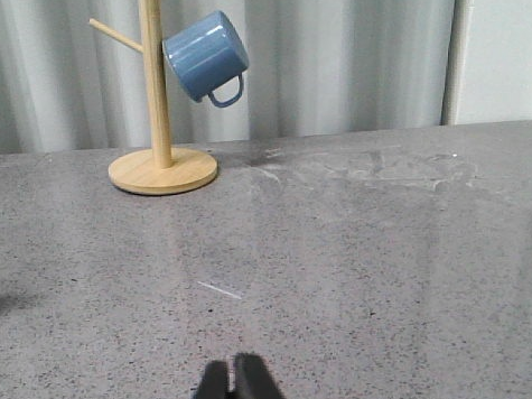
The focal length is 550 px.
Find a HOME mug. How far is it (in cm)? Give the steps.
Pixel: (206, 55)
Endpoints: (180, 82), (244, 46)
Size in the image = sqrt((244 - 180)^2 + (82 - 46)^2) = 73 px
Real size: about 8.0 cm
Distance from the camera = focal length * real size / size in the image = 550 * 8.0 / 73 = 60.3 cm
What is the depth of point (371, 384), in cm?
31.2
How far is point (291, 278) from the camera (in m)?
0.423
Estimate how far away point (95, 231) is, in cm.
52.0
